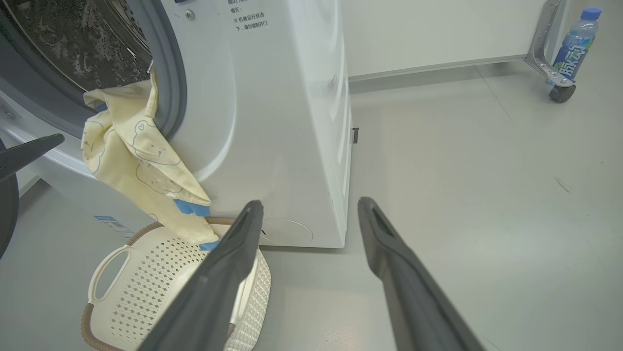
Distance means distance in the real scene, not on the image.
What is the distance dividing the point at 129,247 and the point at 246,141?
380 mm

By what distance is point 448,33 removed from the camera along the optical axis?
0.716 metres

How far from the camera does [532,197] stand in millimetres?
497

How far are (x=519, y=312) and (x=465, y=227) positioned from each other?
163 mm

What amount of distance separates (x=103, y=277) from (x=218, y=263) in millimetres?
551

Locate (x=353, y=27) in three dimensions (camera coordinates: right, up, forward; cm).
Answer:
(12.3, 43.6, 71.5)

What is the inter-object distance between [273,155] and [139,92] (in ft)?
0.905

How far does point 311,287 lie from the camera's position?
0.464 metres

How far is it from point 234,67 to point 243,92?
27 mm

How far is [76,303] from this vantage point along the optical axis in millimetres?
534

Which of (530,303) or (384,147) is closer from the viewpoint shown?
(530,303)

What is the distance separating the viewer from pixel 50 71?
1.181ft

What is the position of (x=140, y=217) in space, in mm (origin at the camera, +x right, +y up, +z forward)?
(-378, -100, 517)

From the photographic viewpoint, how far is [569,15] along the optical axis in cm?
64.7

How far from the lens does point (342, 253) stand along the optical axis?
49.8 centimetres

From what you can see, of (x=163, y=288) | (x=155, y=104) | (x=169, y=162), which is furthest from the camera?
(x=163, y=288)

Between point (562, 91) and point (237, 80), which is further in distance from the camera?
point (562, 91)

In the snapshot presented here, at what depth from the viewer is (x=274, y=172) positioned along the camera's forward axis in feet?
1.111

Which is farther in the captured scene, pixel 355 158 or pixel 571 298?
pixel 355 158

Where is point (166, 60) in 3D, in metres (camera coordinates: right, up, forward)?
(-0.159, 0.123, 0.257)

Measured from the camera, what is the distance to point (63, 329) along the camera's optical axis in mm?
497

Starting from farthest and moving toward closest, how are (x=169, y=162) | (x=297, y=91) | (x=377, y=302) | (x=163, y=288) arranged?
(x=163, y=288) > (x=377, y=302) > (x=169, y=162) > (x=297, y=91)

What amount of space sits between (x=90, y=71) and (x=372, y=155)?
64.3 centimetres
